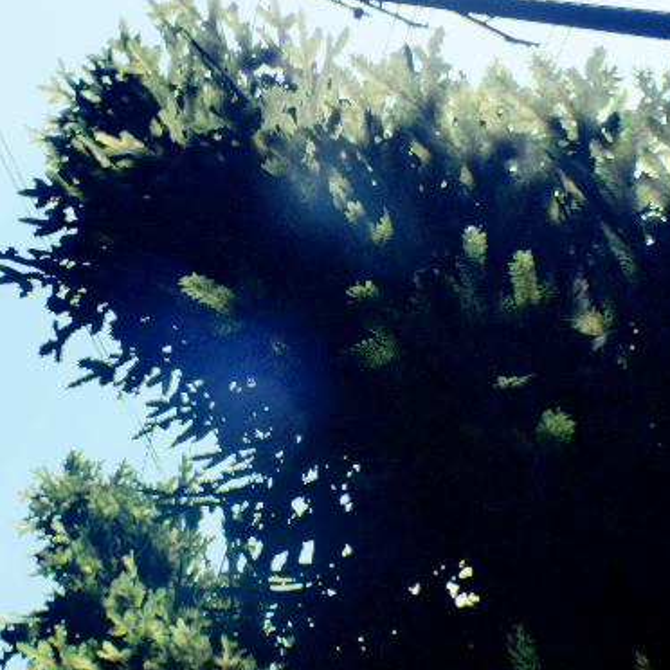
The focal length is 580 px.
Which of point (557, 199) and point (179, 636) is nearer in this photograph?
point (557, 199)

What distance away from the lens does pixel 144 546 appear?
25.5ft

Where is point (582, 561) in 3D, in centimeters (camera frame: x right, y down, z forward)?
(86, 78, 221)

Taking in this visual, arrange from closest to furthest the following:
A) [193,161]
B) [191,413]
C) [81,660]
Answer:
[193,161], [191,413], [81,660]

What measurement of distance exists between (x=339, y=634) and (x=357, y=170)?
2.35 metres

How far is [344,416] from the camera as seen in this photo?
10.2ft

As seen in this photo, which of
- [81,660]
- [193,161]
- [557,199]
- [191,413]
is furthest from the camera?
[81,660]

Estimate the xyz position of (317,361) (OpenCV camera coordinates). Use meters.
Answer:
(-0.09, 0.12, 2.79)

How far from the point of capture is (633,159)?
2.73 metres

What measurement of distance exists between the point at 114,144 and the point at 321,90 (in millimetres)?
1504

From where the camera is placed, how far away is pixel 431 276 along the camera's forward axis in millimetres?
3607

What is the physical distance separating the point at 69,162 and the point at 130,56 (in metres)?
2.58

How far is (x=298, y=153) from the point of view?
323cm

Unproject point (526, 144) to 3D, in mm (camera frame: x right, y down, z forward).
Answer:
(1070, -1073, 3230)

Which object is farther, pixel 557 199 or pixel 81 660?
pixel 81 660

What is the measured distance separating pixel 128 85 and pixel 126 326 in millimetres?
2644

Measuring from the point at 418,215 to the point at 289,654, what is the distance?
2.39 metres

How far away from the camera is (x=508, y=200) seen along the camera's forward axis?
335 cm

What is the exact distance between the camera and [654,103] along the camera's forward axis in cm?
281

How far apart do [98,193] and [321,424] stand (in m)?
2.43

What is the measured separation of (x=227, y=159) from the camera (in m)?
4.08

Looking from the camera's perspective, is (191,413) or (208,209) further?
(191,413)

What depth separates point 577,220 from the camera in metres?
3.40
